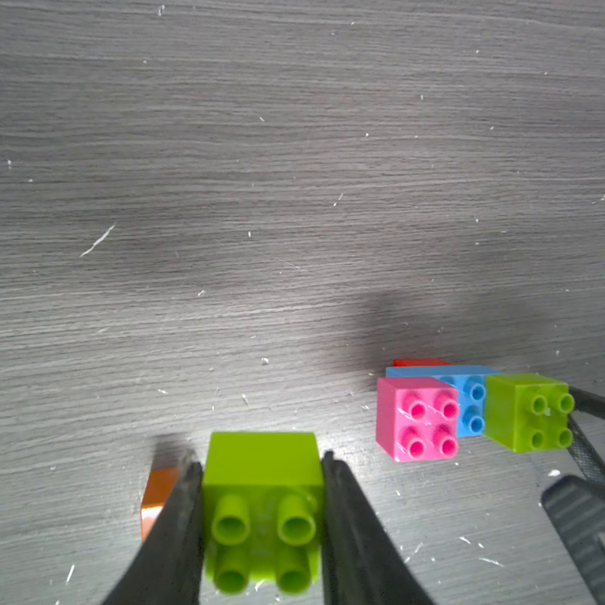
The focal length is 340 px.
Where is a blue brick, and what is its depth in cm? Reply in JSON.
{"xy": [467, 376], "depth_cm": 17.4}
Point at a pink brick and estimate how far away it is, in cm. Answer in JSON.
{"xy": [416, 402], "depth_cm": 15.0}
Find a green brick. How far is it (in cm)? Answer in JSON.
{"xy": [261, 477], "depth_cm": 8.0}
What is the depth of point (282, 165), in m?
0.199
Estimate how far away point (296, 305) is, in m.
0.203
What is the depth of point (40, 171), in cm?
17.8
